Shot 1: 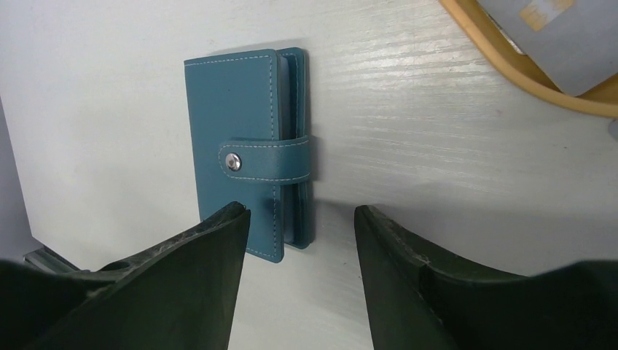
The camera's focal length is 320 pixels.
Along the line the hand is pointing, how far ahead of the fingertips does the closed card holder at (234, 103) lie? 4.7 centimetres
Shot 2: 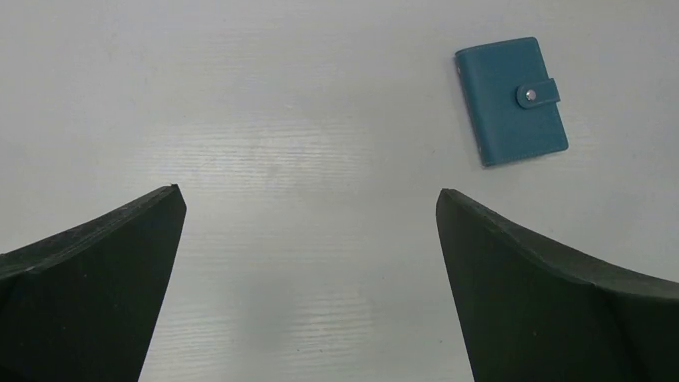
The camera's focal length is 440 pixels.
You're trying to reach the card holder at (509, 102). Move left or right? right
